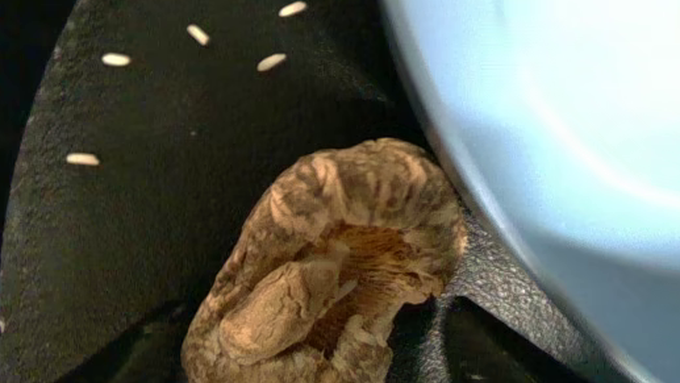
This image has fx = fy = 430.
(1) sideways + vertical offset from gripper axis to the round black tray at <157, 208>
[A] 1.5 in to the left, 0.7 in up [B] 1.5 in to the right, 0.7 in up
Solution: A
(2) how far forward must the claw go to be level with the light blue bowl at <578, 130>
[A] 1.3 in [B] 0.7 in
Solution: A
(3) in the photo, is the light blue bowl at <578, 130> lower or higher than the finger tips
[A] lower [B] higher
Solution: B
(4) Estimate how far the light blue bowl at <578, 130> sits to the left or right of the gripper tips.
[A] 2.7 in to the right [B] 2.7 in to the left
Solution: A
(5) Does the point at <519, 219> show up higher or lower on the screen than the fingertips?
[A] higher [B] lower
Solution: A
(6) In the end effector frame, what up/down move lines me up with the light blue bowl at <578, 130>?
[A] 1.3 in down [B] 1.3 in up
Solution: B
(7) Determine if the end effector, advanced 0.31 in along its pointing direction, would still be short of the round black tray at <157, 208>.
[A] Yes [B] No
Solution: A
